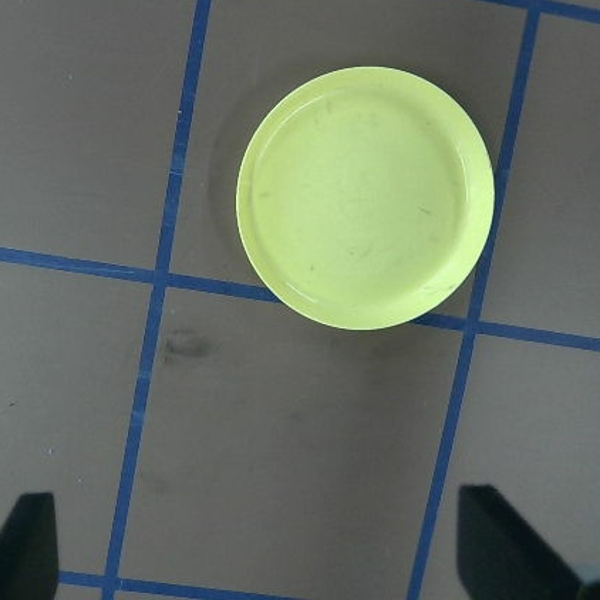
In reality, the yellow plate is 0.183 metres wide.
The range from the camera to the yellow plate is 0.474 metres.
